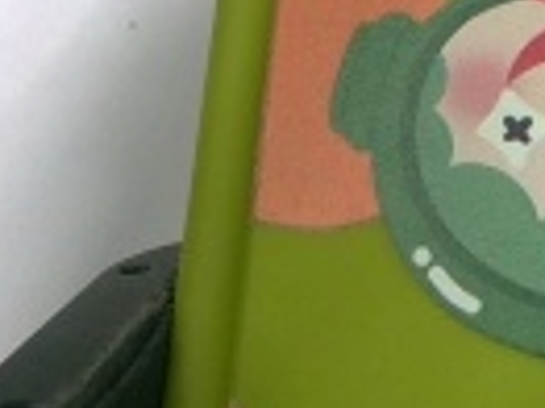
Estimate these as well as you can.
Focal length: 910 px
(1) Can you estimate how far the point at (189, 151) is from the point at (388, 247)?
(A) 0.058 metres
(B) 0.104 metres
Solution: (B)
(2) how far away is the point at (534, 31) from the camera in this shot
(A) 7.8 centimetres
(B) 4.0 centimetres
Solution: (A)
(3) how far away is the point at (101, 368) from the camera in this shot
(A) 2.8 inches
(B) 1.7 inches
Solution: (A)
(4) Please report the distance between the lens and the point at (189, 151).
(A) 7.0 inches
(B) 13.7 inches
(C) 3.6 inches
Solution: (A)
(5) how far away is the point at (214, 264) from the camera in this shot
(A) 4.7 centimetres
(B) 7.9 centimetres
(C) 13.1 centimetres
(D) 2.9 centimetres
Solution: (B)
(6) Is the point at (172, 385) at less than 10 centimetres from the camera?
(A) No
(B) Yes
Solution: (B)
